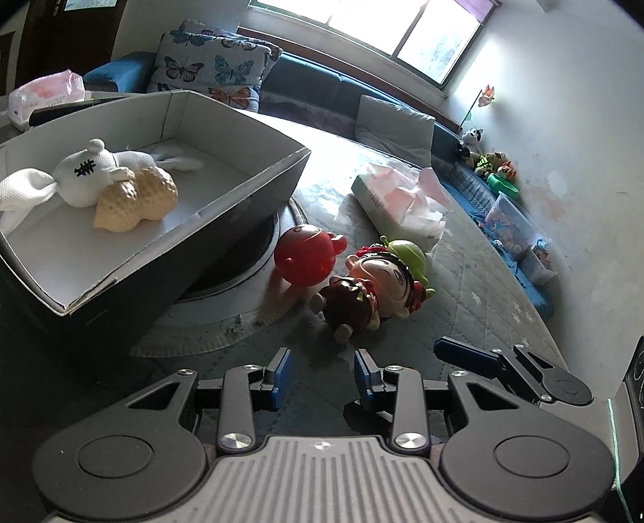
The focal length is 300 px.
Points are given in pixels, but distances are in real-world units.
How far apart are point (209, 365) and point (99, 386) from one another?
0.239 ft

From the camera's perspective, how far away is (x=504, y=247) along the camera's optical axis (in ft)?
5.353

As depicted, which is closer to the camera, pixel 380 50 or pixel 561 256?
pixel 561 256

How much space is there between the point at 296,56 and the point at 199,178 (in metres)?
1.859

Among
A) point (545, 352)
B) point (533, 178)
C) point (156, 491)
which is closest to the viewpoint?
point (156, 491)

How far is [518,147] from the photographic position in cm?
181.0

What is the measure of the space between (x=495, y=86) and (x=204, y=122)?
2799 mm

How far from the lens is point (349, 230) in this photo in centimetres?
34.6

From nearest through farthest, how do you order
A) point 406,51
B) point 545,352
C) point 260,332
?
point 260,332, point 545,352, point 406,51

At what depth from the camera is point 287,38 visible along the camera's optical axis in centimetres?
177.1

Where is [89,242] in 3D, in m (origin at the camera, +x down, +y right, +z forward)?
(-0.029, -0.178, 0.173)

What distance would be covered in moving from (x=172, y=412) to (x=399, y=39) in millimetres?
3187

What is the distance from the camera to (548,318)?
5.053ft

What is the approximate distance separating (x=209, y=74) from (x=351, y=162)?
1219 mm

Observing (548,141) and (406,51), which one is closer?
(548,141)

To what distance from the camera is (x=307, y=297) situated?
0.247 m

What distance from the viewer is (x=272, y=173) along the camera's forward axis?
223 mm

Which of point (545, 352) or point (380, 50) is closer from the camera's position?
point (545, 352)

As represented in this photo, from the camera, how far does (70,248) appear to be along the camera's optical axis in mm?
161

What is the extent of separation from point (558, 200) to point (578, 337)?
3.071ft

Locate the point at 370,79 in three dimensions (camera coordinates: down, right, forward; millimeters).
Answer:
(-1623, 368, 1985)

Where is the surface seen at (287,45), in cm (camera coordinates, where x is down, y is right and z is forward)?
(-165.4, -26.0, 159.9)

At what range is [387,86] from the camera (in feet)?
6.755
